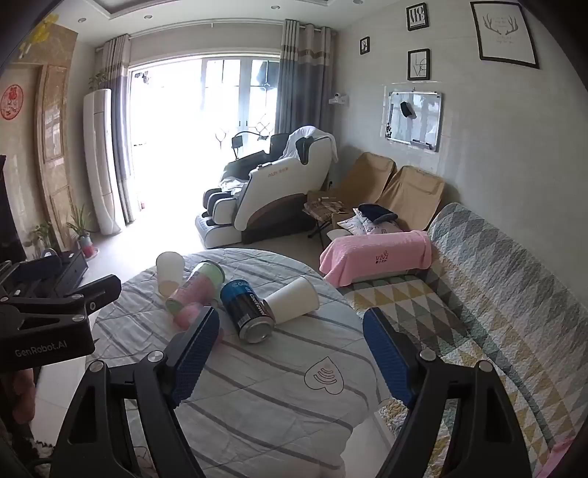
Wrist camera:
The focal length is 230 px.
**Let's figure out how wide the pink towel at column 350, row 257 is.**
19.0 cm

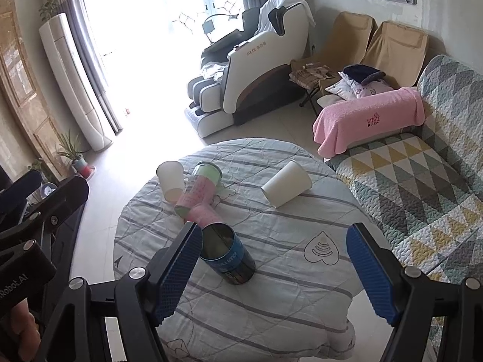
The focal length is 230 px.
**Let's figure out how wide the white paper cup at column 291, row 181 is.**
6.0 cm

